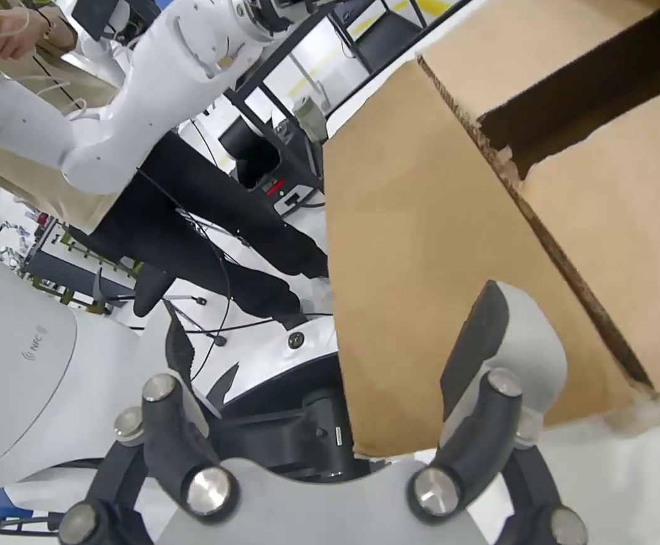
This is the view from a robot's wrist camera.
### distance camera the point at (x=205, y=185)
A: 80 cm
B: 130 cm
A

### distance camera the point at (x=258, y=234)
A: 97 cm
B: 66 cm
A

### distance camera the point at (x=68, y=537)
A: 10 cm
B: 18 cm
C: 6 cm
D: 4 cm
C

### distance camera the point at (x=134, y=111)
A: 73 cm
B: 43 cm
B

